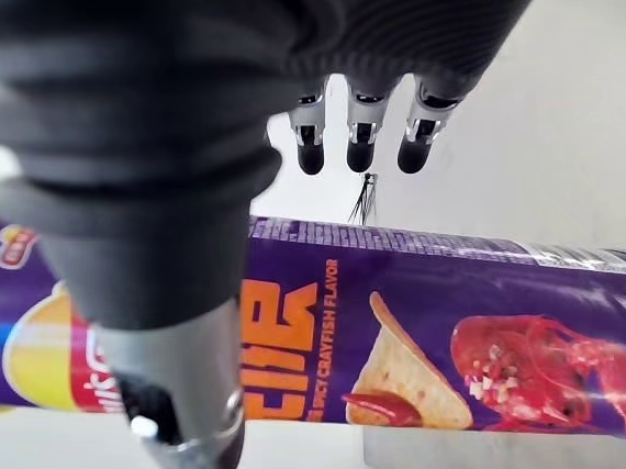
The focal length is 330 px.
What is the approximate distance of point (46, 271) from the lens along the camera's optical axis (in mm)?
91

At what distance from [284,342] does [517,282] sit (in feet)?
0.255

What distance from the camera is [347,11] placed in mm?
57

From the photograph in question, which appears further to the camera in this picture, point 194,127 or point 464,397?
point 464,397

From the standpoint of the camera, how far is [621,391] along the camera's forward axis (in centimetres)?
10.3

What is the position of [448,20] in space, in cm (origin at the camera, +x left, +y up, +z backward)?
(-2.6, 4.1, -6.4)

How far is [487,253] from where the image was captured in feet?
0.389

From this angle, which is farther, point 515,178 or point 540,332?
point 515,178

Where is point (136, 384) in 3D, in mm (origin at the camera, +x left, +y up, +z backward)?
(34, -29, -63)

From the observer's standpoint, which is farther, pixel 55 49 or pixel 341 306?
pixel 341 306

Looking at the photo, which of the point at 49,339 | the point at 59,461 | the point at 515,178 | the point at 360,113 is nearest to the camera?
the point at 49,339

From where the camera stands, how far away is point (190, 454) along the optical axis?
7.3cm

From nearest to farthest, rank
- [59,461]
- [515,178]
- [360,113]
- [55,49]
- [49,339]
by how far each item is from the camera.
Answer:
[55,49] → [49,339] → [360,113] → [515,178] → [59,461]

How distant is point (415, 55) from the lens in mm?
72

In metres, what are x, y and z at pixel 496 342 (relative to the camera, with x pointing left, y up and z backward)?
(-0.056, -0.033, -0.102)

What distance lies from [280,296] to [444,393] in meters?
0.058

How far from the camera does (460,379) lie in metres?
0.101

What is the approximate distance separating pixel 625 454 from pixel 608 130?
5.55 inches

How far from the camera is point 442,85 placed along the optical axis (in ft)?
0.303

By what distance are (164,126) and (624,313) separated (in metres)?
0.142

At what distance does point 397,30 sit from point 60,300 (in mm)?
106

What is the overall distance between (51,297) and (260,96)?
0.276 feet

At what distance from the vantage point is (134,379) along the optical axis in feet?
0.206
